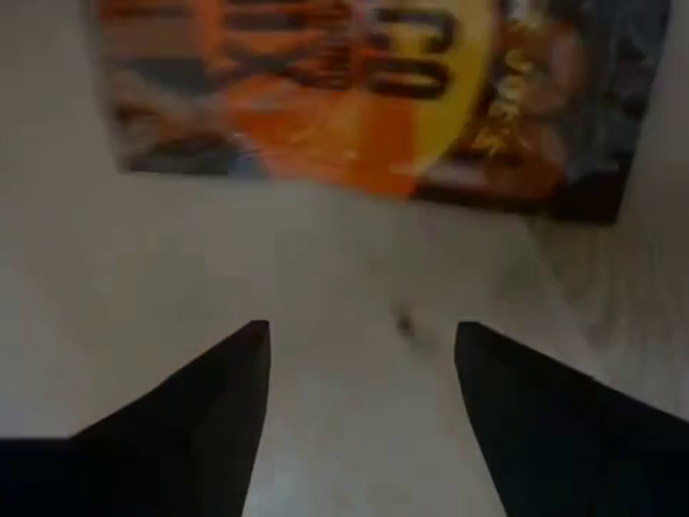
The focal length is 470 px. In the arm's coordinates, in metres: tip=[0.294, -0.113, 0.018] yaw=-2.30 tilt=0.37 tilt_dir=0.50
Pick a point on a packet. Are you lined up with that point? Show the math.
Packet: pixel (372, 94)
Spot straight below the gripper: (389, 311)
Gap right in the image ≈ -0.005 m
Gap up in the image ≈ 0.058 m
Image right, in the arm's axes = (cos(yaw), sin(yaw)) = (cos(-2.30), sin(-2.30)) = (-0.666, -0.746)
Image up, in the arm's axes = (-sin(yaw), cos(yaw)) = (0.746, -0.666)
Move = gap right × image right + gap up × image up = -0.005 × (-0.666, -0.746) + 0.058 × (0.746, -0.666) = (0.047, -0.035) m
New position = tip + move = (0.294, -0.113) + (0.047, -0.035) = (0.341, -0.148) m
Distance to move = √(0.047² + (-0.035)²) = 0.059 m
Lined up (within 0.02 m)? 0.059 ≥ 0.02, so no
